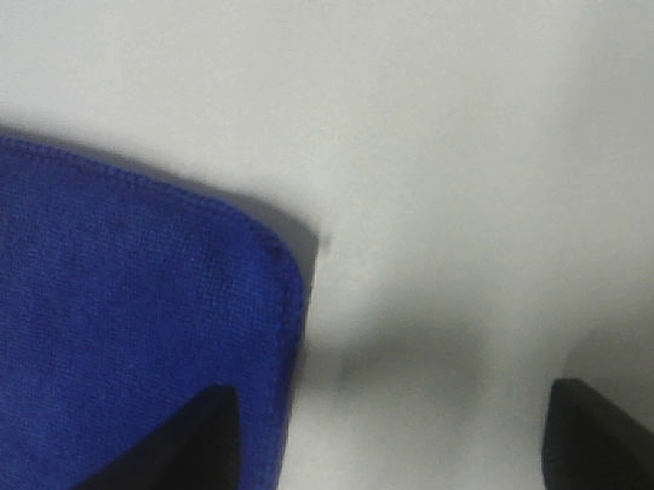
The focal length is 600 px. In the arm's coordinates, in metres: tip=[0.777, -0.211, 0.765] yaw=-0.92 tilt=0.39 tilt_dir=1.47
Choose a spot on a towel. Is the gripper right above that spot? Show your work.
Towel: pixel (122, 339)
Going straight down, the gripper lands at: (405, 404)
Offset right in the picture ~ -0.069 m
Offset up in the picture ~ 0.011 m
Picture right, in the arm's axes = (cos(yaw), sin(yaw)) = (cos(-0.92), sin(-0.92)) = (0.606, -0.796)
Picture up, in the arm's axes = (-sin(yaw), cos(yaw)) = (0.796, 0.606)
Move = offset right * picture right + offset up * picture up = -0.069 * (0.606, -0.796) + 0.011 * (0.796, 0.606) = (-0.033, 0.062) m
New position = tip + move = (0.777, -0.211) + (-0.033, 0.062) = (0.744, -0.149) m
Distance to move = sqrt((-0.033)**2 + 0.062**2) = 0.070 m
Lined up (within 0.02 m)? 0.070 >= 0.02, so no
